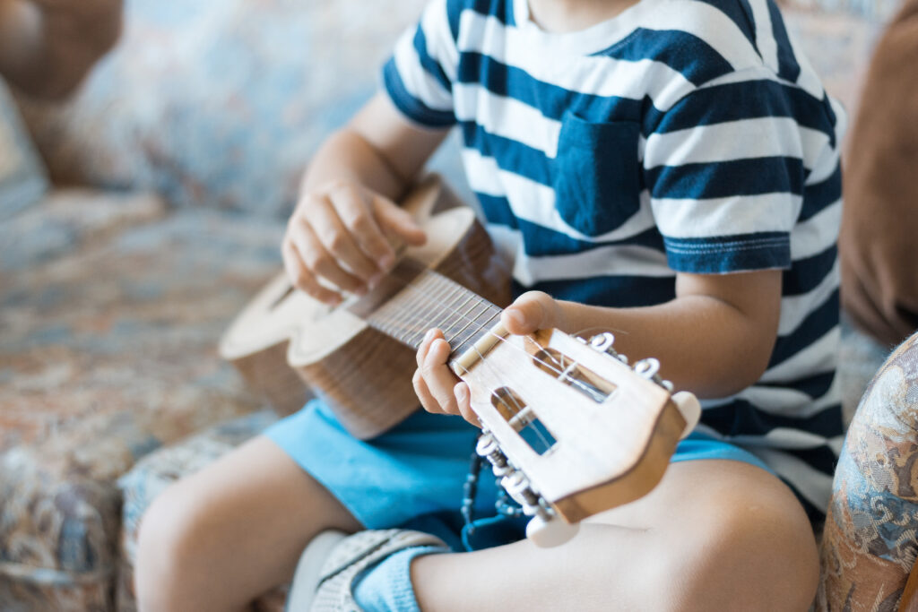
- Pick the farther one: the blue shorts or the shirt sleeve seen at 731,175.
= blue shorts
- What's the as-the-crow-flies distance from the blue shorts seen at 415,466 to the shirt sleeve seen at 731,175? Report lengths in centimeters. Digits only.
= 30.5
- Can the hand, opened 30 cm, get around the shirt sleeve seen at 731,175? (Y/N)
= Y
